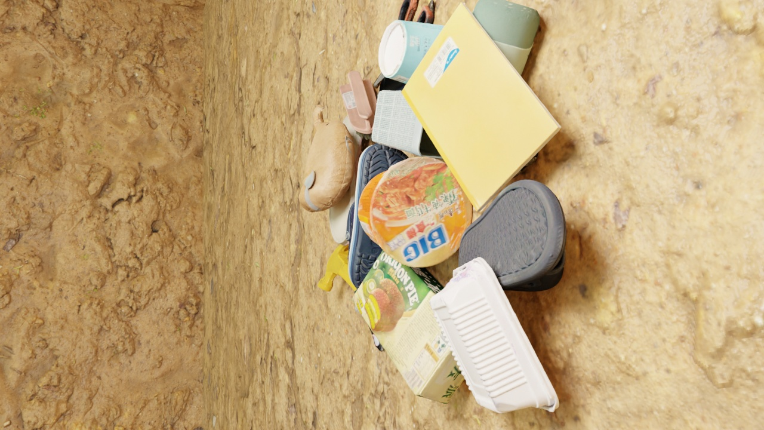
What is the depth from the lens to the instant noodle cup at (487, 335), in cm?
61.2
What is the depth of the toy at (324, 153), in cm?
102.4
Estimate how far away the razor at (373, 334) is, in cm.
91.8
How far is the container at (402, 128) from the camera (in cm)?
80.2
